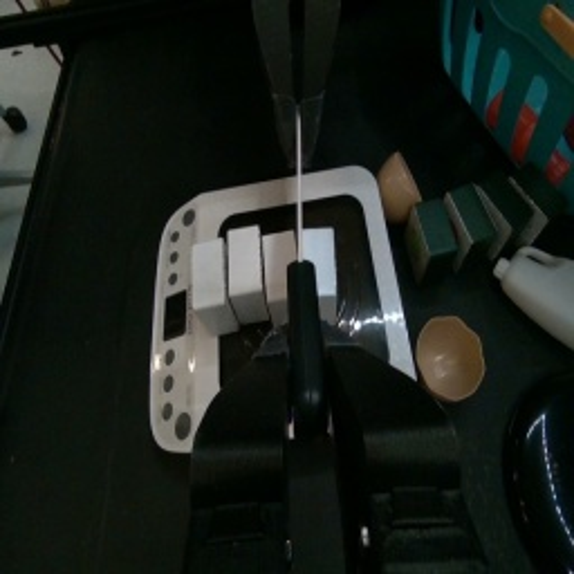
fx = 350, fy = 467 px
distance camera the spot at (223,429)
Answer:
Around 2.9 in.
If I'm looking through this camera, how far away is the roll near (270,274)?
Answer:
Around 8.7 in.
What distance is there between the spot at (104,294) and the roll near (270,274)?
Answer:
Around 6.5 in.
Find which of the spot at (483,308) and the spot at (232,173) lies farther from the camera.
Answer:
The spot at (232,173).
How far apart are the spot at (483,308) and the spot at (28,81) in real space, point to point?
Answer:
Around 80.2 in.
